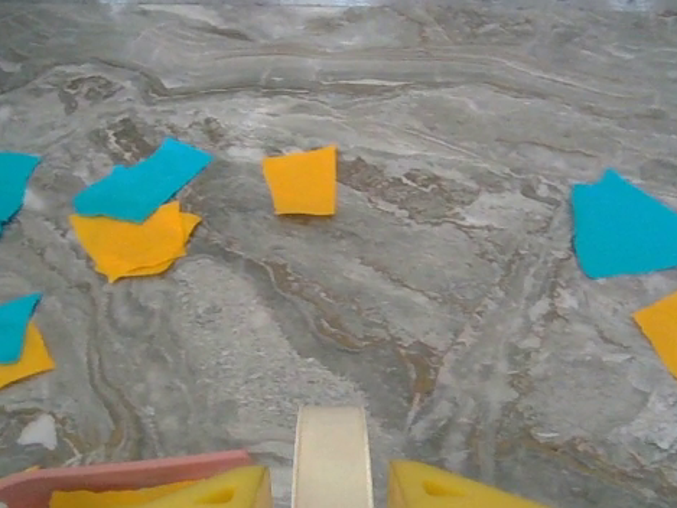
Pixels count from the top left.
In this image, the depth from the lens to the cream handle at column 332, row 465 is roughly 9.3 cm.
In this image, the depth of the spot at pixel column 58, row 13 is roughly 54.1 cm.
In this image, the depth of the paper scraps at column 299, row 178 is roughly 38.2 cm.
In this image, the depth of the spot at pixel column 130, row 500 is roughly 23.3 cm.
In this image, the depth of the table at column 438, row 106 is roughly 41.9 cm.
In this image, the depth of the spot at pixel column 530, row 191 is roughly 36.2 cm.
